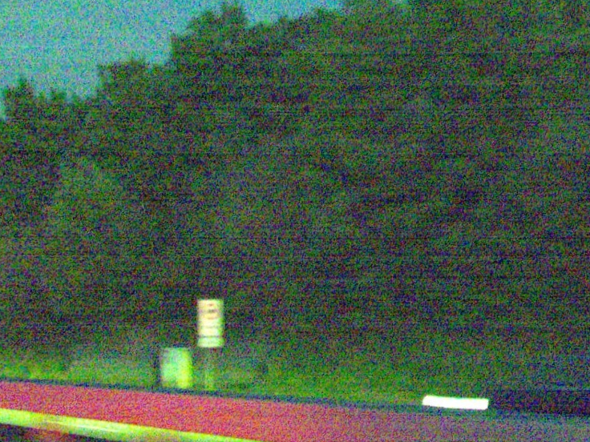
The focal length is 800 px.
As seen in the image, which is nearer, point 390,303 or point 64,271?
point 390,303

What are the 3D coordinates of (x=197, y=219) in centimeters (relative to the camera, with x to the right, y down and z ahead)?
(-483, 3, 4169)

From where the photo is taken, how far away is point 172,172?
4540 centimetres

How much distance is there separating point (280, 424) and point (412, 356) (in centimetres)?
910

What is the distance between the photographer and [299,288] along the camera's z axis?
28.3 meters

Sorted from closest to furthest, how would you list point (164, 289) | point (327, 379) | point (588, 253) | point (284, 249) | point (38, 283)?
point (588, 253), point (327, 379), point (284, 249), point (164, 289), point (38, 283)

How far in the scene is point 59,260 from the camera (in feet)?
130

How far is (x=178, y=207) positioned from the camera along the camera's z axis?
4424 cm

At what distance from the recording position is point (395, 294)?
25.3 m

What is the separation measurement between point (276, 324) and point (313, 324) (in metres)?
1.48

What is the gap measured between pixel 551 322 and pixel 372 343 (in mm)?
5981

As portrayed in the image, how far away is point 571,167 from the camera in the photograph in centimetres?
1906

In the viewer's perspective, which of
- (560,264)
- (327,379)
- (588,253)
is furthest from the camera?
(327,379)

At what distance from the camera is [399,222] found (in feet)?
85.3

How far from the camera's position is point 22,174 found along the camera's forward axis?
203ft

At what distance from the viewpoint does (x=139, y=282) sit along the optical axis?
37.9 metres

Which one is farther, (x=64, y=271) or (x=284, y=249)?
(x=64, y=271)

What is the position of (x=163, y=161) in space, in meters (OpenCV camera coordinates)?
(-7.17, -3.09, 46.04)

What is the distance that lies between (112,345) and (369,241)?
15.8m

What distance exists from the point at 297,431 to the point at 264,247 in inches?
574

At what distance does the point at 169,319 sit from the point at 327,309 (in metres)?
10.7

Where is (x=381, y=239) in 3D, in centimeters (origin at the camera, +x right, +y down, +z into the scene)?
(287, 58, 2601)

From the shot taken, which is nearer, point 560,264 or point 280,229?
point 560,264
